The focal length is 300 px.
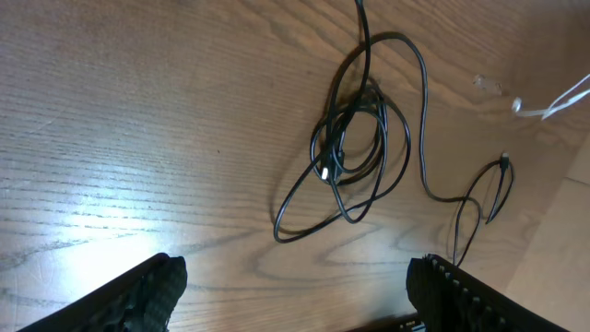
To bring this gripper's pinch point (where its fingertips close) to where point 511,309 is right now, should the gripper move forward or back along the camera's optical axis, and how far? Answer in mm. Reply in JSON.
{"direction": "back", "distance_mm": 34}

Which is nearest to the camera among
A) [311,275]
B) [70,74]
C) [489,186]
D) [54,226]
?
[70,74]

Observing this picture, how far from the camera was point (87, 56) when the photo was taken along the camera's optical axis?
189mm

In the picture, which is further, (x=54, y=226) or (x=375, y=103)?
(x=375, y=103)

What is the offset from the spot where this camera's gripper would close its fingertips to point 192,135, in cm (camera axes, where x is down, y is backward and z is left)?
(-5.9, -14.6, 8.4)

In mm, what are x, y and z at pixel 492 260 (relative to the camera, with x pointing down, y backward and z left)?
(217, -684, -450)

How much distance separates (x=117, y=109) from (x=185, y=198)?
89mm

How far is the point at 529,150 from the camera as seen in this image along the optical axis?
575mm

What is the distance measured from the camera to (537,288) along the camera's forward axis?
2.798ft

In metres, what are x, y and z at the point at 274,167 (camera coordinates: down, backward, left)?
(0.001, -0.292, 0.023)

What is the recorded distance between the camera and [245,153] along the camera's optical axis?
27.1cm

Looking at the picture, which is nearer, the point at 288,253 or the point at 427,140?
the point at 288,253

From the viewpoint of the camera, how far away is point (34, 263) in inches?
8.54

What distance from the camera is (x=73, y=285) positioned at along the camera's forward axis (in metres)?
0.24

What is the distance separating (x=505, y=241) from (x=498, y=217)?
0.377ft

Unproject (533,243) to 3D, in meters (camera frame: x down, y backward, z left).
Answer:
(0.203, -0.786, -0.625)

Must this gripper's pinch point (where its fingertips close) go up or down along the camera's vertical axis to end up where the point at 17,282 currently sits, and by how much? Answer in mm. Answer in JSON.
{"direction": "down", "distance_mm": 51}

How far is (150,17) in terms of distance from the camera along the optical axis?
19.9cm

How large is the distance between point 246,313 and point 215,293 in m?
0.06

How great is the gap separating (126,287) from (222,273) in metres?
0.25

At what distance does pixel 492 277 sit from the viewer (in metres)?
0.73

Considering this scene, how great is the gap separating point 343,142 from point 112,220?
0.22 meters

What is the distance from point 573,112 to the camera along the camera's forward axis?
0.62m

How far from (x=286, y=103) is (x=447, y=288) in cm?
22.0

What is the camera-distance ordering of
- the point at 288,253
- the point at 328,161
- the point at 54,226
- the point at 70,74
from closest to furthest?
the point at 70,74 → the point at 54,226 → the point at 328,161 → the point at 288,253

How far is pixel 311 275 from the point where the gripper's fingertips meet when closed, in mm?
303

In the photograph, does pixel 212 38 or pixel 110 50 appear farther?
pixel 212 38
